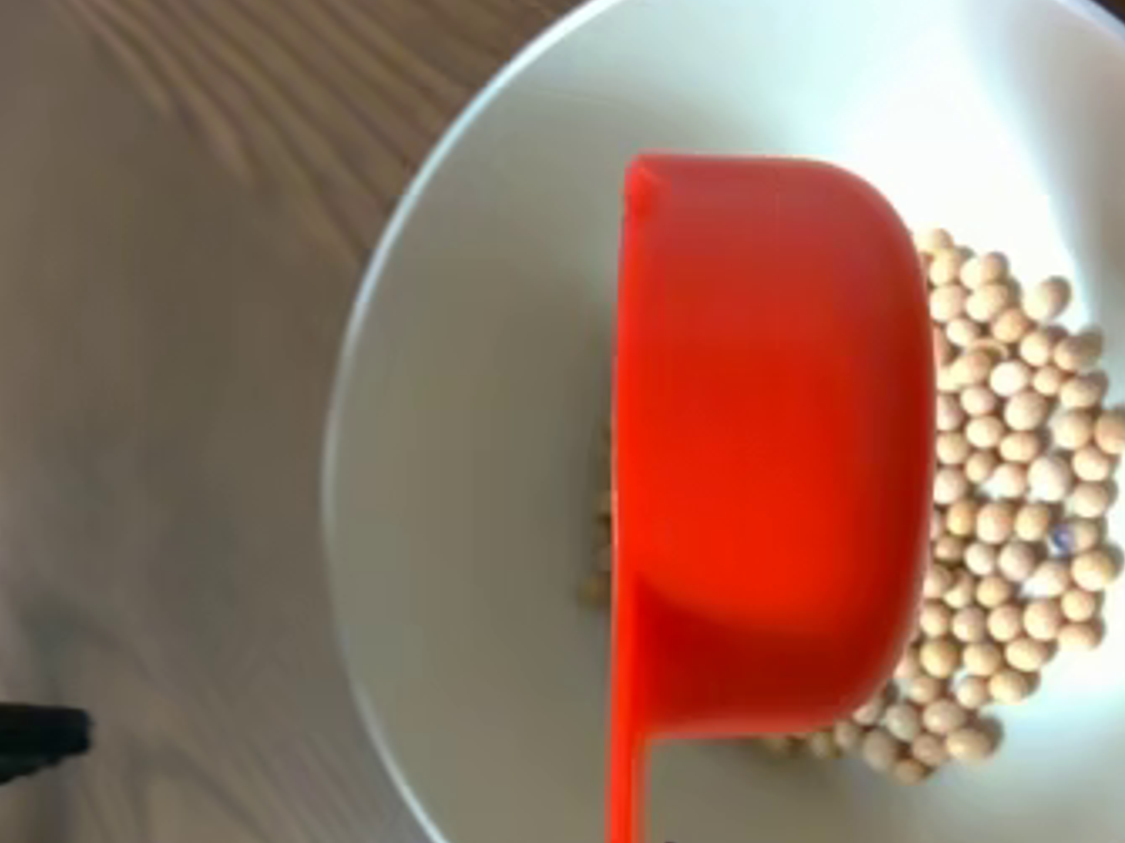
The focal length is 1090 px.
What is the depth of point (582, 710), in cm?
23.8
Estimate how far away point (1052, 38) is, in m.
0.144
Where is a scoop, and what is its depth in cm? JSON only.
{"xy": [770, 381], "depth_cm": 8.9}
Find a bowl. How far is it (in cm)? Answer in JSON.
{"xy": [965, 85], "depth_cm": 16.6}
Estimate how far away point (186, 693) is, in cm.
41.4
